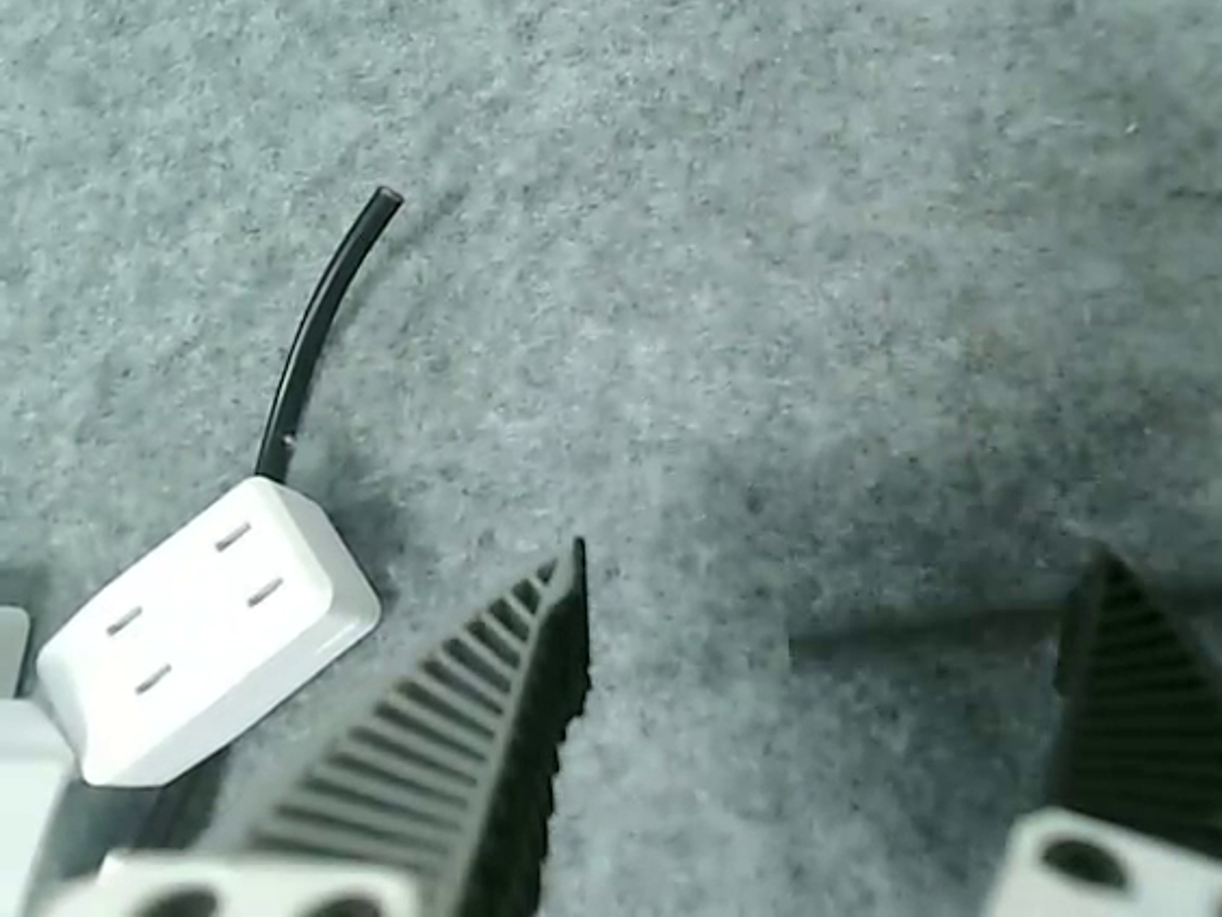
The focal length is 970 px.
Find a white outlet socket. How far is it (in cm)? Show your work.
Location: (206, 625)
Endpoints: (139, 560), (259, 716)
Span in pixels = √((259 − 139)² + (716 − 560)²) = 197 px
Actual span ≈ 3.0 cm
Depth = focal length × actual span / span in pixels = 970 × 3.0 / 197 = 14.8 cm
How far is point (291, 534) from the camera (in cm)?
14.7
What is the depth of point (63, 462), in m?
0.18
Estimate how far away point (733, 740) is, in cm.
14.0
